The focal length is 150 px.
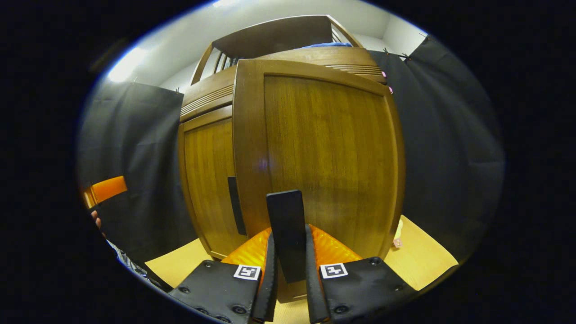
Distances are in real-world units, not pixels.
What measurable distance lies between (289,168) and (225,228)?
1.000 feet

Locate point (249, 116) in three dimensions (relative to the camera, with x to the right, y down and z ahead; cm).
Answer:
(-4.3, -6.1, 14.4)

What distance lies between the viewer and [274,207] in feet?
0.374

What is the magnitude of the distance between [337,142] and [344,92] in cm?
8.9

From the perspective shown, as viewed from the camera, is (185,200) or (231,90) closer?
(231,90)

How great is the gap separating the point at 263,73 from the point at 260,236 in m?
0.210

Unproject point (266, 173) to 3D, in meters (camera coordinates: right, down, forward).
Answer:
(-0.024, 0.010, 0.154)

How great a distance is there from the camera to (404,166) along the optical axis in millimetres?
207

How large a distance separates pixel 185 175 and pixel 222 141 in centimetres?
18.0

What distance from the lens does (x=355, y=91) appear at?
0.583ft

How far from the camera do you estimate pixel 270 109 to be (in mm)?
155

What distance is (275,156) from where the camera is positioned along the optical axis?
16.0cm

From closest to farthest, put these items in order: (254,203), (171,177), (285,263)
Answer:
(285,263)
(254,203)
(171,177)

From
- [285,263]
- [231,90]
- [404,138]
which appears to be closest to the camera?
[285,263]

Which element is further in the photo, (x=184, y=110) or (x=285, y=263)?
(x=184, y=110)

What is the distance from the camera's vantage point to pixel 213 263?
0.206ft

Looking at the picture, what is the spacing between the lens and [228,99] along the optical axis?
282 mm

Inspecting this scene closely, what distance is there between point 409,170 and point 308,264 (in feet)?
2.984

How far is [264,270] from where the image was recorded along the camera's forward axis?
2.67 inches

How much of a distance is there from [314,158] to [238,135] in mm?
92

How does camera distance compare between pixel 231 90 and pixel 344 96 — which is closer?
pixel 344 96

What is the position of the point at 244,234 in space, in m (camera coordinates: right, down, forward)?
(-0.097, 0.172, 0.272)

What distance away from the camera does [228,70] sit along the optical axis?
290mm
